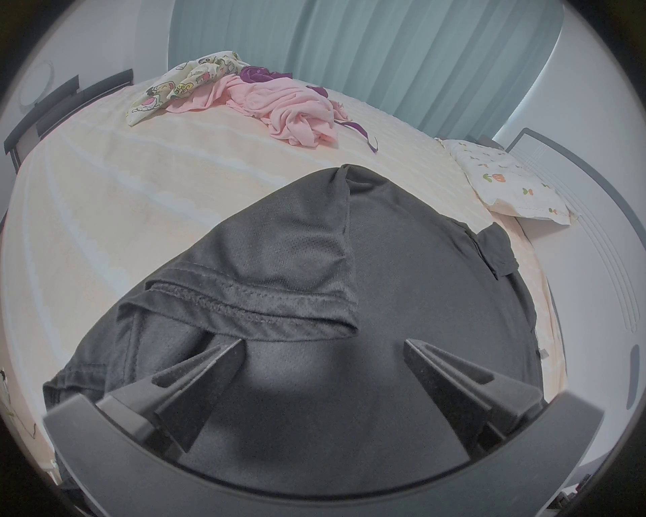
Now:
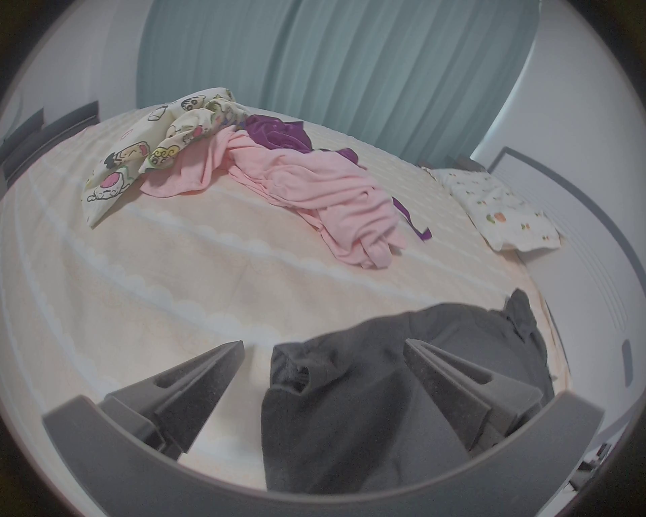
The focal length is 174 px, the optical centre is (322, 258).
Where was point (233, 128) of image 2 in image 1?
[232, 75]
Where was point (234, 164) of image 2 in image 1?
[230, 98]
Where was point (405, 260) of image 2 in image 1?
[339, 151]
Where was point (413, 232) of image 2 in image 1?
[366, 146]
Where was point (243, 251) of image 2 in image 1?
[211, 128]
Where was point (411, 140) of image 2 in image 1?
[430, 115]
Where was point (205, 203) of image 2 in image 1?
[202, 114]
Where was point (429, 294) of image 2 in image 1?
hidden
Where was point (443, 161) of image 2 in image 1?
[464, 140]
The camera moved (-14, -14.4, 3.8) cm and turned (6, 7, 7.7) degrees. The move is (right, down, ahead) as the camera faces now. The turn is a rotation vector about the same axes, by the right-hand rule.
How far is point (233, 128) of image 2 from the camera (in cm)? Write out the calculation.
In image 1: (232, 75)
Lens distortion: too large to triangulate
Estimated depth ≈ 21.5 cm
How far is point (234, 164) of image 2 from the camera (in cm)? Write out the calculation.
In image 1: (230, 98)
Lens distortion: too large to triangulate
Estimated depth ≈ 23.3 cm
